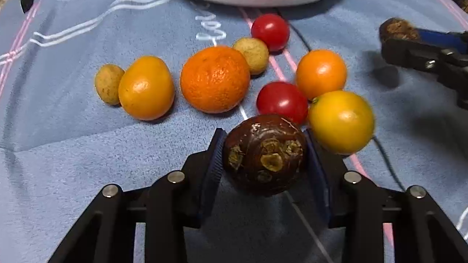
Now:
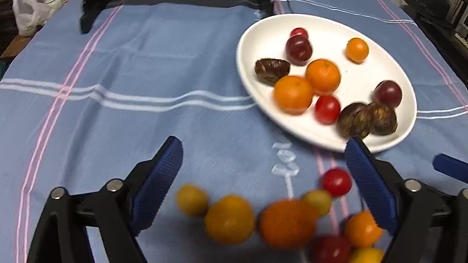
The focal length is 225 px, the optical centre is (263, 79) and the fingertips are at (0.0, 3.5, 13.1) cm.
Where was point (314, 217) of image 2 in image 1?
[247, 63]
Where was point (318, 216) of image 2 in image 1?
[253, 65]
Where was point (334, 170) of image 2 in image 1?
[262, 18]
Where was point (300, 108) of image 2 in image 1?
out of view
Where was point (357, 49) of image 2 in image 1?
out of view
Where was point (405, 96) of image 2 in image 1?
out of view
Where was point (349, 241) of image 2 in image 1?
[304, 92]
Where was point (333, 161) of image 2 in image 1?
[262, 15]
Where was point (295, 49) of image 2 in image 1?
out of view
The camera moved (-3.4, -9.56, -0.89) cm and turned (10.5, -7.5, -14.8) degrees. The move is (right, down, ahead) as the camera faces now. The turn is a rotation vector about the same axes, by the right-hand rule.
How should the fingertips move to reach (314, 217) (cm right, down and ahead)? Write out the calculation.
In image 1: (247, 63)
Lens distortion: too large to triangulate
Depth by eye ≈ 14.9 cm
Right of the camera ≈ 4.0 cm
Down from the camera ≈ 10.7 cm
Offset = (right, down, depth) - fingertips = (4.0, 10.7, 14.9) - (0.0, 3.5, 13.1) = (4.0, 7.2, 1.8) cm
If I closed now, would that point be between the fingertips? no
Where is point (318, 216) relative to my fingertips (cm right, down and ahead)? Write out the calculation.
In image 1: (253, 65)
Lens distortion: too large to triangulate
Depth by eye ≈ 16.2 cm
Right of the camera ≈ 4.7 cm
Down from the camera ≈ 11.7 cm
Offset = (right, down, depth) - fingertips = (4.7, 11.7, 16.2) - (0.0, 3.5, 13.1) = (4.7, 8.2, 3.1) cm
If I closed now, would that point be between the fingertips? no
